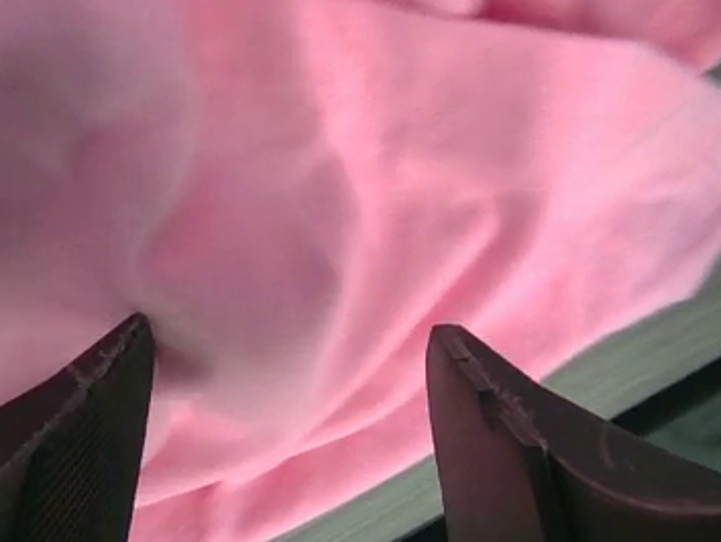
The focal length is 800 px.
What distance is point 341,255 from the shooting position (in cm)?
17.1

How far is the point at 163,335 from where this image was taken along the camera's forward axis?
0.518 feet

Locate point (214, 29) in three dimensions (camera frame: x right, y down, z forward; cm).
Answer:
(-2.8, -4.6, 14.8)

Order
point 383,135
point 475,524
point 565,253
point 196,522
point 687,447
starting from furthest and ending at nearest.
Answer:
point 687,447
point 565,253
point 196,522
point 383,135
point 475,524

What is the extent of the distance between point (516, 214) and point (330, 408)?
0.206 ft

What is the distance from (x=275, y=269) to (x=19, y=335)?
0.052 m

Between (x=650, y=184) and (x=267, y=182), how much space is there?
119 mm

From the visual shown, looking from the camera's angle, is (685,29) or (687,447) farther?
(687,447)

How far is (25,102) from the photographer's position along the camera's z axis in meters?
0.137

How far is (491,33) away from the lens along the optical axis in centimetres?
16.5

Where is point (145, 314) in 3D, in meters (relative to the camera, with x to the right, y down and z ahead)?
(-0.041, 0.008, 0.151)

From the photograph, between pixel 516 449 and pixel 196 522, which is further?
pixel 196 522

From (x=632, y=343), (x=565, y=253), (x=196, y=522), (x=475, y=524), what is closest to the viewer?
(x=475, y=524)

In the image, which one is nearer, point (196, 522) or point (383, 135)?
point (383, 135)

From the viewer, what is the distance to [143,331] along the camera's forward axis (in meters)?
0.142

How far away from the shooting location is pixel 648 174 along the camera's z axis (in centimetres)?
22.3

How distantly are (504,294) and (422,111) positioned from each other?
0.057 metres

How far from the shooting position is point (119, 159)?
0.478 feet

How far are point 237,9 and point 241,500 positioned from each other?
0.387ft

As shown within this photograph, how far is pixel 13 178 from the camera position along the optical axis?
0.143 m

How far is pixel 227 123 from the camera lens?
6.15 inches

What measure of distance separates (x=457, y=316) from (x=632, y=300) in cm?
6.8

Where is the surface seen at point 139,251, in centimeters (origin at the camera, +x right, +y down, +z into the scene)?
(-4.3, -0.4, 15.2)
